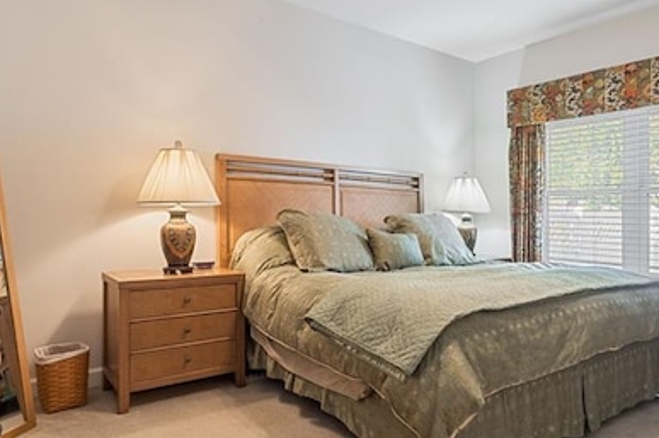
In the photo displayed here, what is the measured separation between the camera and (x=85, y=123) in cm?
292

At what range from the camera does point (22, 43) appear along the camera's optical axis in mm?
2739

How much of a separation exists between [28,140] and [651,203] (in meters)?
4.28

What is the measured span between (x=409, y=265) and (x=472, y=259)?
662mm

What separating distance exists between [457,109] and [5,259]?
3996 millimetres

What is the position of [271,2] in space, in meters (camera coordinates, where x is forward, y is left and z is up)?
(3.62, 0.43, 1.65)

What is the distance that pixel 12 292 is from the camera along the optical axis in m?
2.49

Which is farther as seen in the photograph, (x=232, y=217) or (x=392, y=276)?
(x=232, y=217)

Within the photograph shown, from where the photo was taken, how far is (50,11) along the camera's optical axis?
2814 millimetres

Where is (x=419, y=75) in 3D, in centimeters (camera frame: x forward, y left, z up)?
(453, -89, 139)

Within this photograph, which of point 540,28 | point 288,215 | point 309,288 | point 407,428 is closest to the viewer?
point 407,428

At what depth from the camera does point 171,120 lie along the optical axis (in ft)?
10.5

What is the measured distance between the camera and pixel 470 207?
4.30m

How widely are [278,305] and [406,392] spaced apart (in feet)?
3.47

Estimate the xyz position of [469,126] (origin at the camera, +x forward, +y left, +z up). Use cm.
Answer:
(493, -150, 98)

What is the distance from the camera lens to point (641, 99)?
137 inches

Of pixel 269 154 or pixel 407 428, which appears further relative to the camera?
pixel 269 154

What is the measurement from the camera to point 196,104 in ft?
10.9

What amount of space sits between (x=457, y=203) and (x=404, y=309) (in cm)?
266

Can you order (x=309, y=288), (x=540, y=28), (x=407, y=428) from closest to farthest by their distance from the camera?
(x=407, y=428)
(x=309, y=288)
(x=540, y=28)

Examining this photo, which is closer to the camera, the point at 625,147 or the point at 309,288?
the point at 309,288

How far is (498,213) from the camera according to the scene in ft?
15.4

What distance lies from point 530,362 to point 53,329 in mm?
2609
